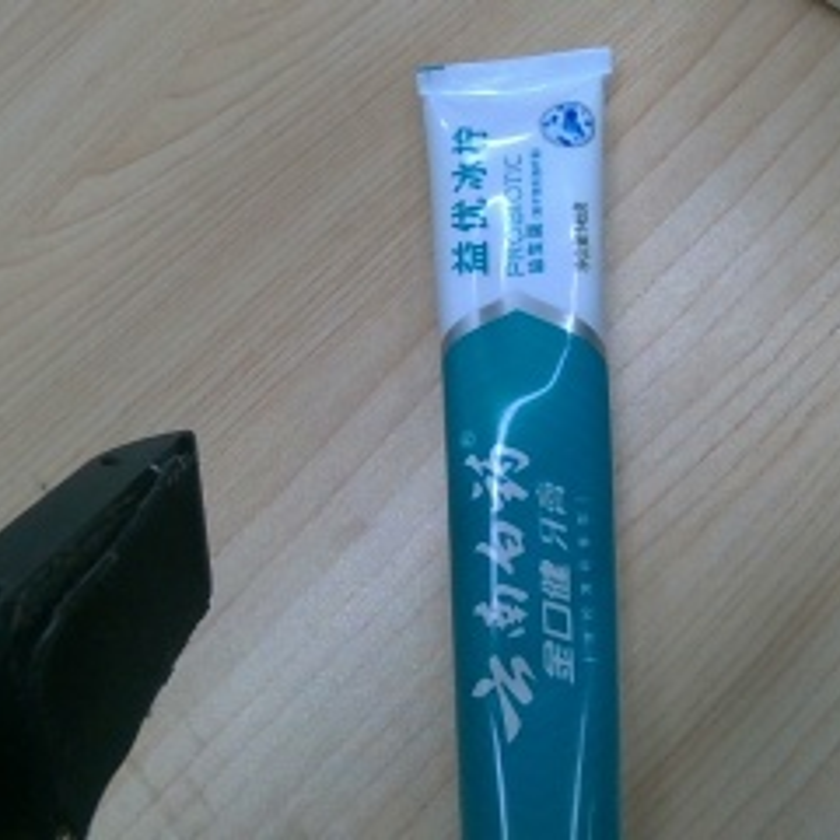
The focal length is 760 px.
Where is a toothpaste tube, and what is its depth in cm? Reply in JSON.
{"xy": [512, 113], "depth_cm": 17.3}
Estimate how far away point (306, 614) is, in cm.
17.5
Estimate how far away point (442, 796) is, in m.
0.162
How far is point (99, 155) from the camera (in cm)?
20.8
